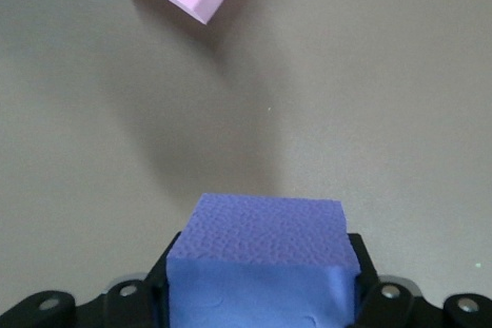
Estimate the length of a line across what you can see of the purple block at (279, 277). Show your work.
True size ≈ 5.8 cm
Opposite edges: (166, 277), (355, 277)
Size in pixels = 355 − 166 = 189 px
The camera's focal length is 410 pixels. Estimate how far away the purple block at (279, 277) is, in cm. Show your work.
Distance from the camera = focal length × true size ÷ size in pixels = 410 × 5.8 ÷ 189 = 12.6 cm
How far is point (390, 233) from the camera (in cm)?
26.5
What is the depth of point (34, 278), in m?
0.245
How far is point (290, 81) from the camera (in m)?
0.247
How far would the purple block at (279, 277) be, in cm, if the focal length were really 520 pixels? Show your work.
Distance from the camera = focal length × true size ÷ size in pixels = 520 × 5.8 ÷ 189 = 16.0 cm
